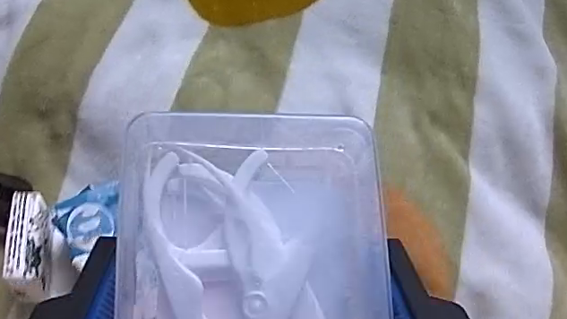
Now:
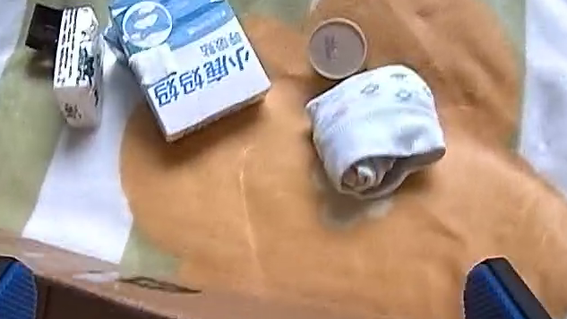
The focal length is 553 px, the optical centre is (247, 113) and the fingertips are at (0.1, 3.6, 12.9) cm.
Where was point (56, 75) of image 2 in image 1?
[5, 263]
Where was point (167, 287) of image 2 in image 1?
out of view
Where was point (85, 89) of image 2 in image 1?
[32, 280]
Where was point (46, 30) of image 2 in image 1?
out of view
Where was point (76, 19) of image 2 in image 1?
[25, 205]
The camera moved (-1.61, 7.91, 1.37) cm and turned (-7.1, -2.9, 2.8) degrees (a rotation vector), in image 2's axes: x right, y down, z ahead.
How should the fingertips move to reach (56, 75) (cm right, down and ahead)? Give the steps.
In image 1: (5, 263)
Lens distortion: too large to triangulate
Depth by eye ≈ 29.7 cm
Right of the camera ≈ -10.7 cm
Down from the camera ≈ -2.1 cm
Offset = (right, down, depth) - fingertips = (-10.7, -2.1, 29.7) - (0.1, 3.6, 12.9) = (-10.8, -5.7, 16.8) cm
Between the fingers? no
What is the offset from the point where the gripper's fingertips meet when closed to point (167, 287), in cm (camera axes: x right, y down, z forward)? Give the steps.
In image 1: out of view, so can't triangulate
Depth by eye ≈ 24.3 cm
Right of the camera ≈ -3.7 cm
Down from the camera ≈ 7.9 cm
Offset = (right, down, depth) - fingertips = (-3.7, 7.9, 24.3) - (0.1, 3.6, 12.9) = (-3.8, 4.3, 11.4) cm
Between the fingers? no
